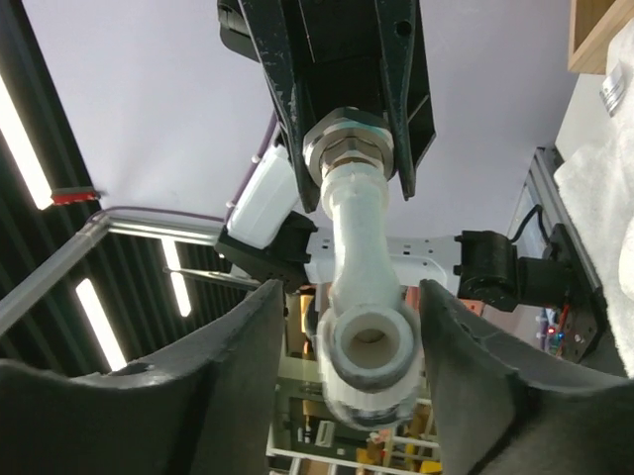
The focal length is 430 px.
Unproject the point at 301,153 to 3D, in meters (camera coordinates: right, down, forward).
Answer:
(-0.007, -0.038, 0.198)

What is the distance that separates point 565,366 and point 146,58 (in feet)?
2.873

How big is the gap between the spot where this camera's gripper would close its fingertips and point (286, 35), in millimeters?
128

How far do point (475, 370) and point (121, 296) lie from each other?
357.3cm

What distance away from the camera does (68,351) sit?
286.4 cm

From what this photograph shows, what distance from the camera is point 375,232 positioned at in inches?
5.77

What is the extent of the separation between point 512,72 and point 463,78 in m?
0.078

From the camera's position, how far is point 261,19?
0.204 meters

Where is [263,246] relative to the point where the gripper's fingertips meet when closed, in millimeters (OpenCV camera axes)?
(-76, -6, 376)

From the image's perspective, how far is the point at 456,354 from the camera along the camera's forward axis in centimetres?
8.8

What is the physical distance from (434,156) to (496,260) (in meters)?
0.336

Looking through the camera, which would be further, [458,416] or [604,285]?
[604,285]

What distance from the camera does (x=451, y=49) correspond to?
2.183ft

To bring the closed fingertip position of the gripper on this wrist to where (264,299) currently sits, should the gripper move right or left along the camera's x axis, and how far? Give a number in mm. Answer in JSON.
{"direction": "left", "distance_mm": 26}

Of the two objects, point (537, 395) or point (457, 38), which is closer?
point (537, 395)

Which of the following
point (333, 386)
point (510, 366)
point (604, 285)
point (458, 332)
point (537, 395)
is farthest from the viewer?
point (604, 285)

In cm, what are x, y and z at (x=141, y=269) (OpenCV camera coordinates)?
(-135.8, 25.2, 346.1)

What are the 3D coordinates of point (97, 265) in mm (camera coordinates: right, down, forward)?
(-1486, 193, 3052)

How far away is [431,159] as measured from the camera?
2.583 ft

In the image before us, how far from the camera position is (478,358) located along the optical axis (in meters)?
0.077

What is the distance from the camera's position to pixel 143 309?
3.551m

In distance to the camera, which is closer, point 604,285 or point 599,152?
point 604,285

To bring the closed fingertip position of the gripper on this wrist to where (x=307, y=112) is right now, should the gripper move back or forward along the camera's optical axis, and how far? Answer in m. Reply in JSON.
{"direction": "forward", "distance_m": 0.059}

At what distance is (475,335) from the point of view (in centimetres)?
8.9

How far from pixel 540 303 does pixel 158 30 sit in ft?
2.442

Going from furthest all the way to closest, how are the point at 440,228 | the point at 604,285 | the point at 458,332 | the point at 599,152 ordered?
1. the point at 440,228
2. the point at 599,152
3. the point at 604,285
4. the point at 458,332

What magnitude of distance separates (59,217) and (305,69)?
9.051 ft
